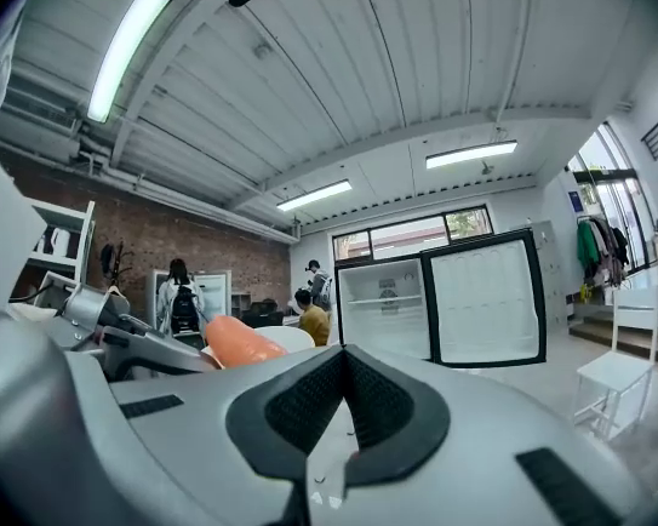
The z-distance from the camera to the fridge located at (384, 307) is 0.94 m.
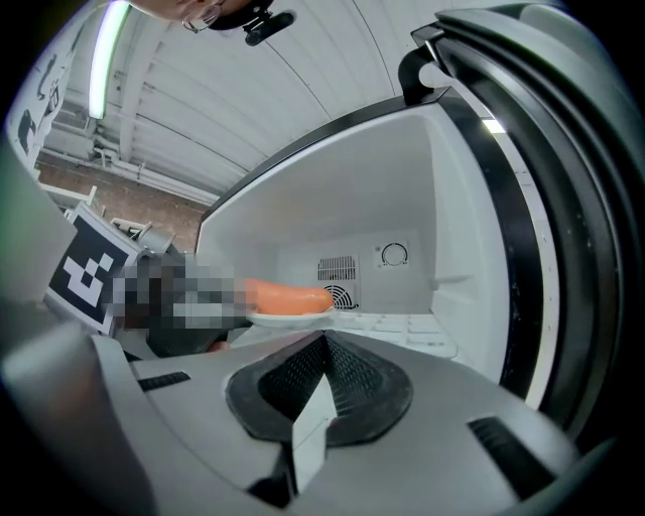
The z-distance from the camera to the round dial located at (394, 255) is 0.25 m.
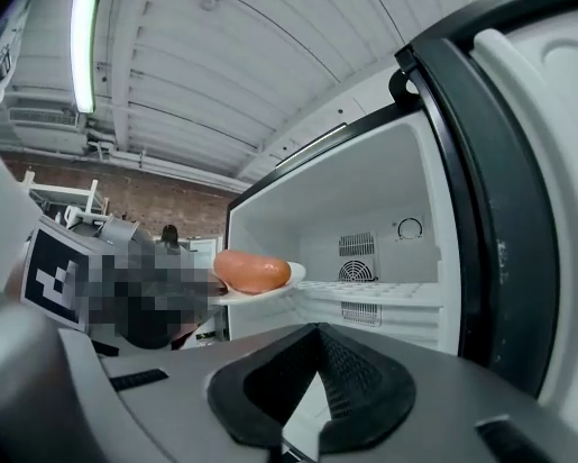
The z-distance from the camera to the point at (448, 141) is 0.08 m.
